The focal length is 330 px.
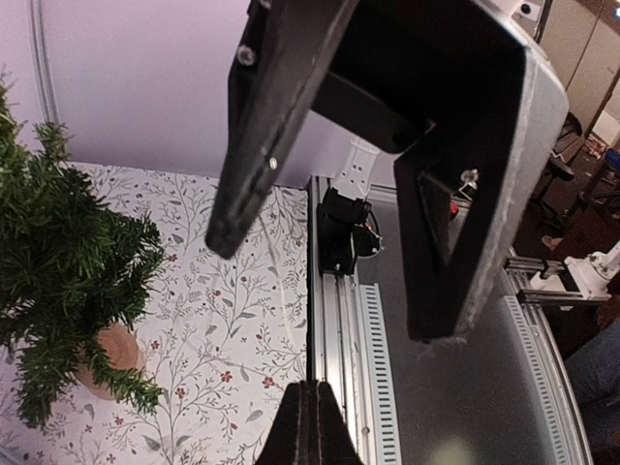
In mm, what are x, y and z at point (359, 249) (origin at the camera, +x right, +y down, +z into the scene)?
(112, 45, 690)

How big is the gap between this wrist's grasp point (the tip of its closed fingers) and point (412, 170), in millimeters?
82

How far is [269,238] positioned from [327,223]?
122mm

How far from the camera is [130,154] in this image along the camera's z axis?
0.787 m

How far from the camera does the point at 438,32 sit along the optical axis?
77mm

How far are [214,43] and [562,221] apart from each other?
3367 mm

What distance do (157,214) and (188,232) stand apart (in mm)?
90

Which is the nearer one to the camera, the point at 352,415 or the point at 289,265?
the point at 352,415

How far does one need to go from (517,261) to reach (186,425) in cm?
82.8

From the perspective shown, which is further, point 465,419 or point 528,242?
point 528,242

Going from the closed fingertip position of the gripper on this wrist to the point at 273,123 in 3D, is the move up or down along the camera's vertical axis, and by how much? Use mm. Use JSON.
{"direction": "up", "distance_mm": 69}

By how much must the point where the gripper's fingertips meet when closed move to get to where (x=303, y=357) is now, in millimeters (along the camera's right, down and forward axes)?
(-5, 154, 402)

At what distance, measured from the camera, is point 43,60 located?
56.3cm

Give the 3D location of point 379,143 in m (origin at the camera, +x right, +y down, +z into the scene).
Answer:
(0.028, -0.032, 0.122)

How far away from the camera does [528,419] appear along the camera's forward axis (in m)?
0.454

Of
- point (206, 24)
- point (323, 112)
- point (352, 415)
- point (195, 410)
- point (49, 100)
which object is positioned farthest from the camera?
point (49, 100)

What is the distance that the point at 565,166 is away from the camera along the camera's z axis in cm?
236.2

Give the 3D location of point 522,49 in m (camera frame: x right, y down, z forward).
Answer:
(0.059, -0.049, 0.068)

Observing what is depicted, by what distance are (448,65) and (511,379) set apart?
66.0 centimetres

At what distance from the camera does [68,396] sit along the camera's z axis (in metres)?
0.355

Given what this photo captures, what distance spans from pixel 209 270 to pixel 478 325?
0.545 m

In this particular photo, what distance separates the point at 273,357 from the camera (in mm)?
487

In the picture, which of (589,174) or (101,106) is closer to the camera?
(101,106)

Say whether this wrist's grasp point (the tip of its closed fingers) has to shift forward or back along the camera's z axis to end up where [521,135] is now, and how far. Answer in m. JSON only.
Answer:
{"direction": "back", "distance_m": 0.029}

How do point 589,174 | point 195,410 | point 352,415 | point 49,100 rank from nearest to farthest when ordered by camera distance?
point 195,410
point 352,415
point 49,100
point 589,174

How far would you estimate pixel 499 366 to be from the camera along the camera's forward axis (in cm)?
53.7

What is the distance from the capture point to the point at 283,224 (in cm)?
70.6
